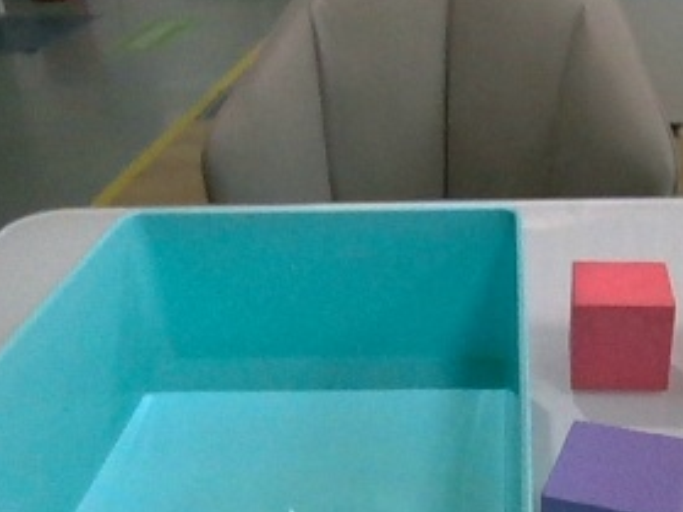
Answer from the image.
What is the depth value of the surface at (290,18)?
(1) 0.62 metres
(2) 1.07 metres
(2) 1.07 metres
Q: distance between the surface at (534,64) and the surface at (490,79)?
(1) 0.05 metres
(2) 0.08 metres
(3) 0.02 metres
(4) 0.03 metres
(1) 0.05 metres
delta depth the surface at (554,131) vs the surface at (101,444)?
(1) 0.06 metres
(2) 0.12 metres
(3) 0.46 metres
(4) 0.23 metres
(3) 0.46 metres
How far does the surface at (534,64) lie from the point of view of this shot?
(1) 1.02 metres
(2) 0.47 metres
(1) 1.02 metres
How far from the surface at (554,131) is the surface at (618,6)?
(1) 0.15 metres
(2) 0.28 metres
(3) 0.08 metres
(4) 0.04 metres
(1) 0.15 metres
